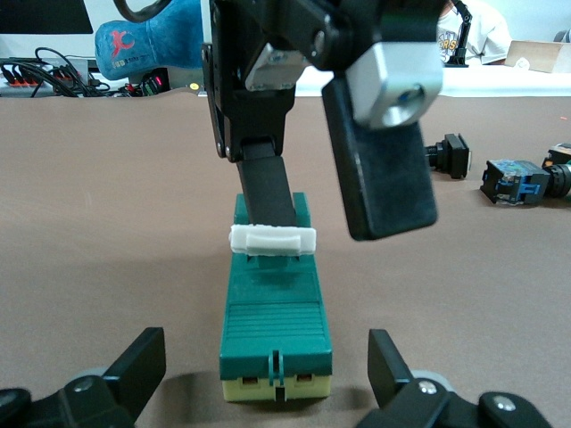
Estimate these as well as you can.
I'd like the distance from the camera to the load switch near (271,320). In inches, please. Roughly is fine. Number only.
6
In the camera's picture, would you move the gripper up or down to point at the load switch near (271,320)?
up
